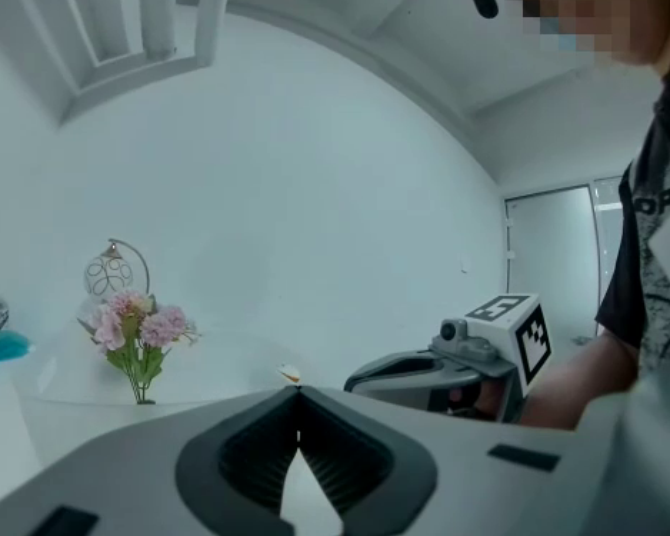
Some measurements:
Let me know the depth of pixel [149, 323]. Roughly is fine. 204 millimeters.
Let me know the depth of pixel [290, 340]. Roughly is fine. 797 millimeters.
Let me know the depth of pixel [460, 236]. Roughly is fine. 1518 millimeters.
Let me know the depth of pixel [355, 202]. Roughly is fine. 998 millimeters.
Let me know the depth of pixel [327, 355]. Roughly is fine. 882 millimeters.
